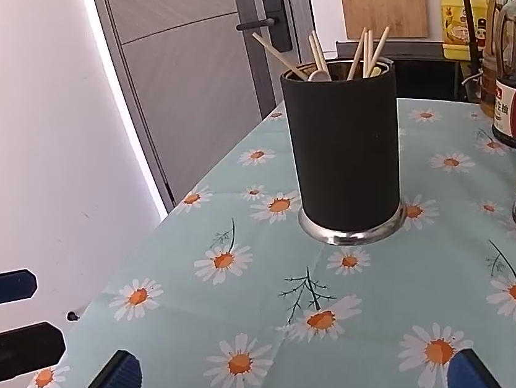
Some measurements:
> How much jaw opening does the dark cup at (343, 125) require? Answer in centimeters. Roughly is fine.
10 cm
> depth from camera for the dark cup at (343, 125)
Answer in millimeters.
312 mm
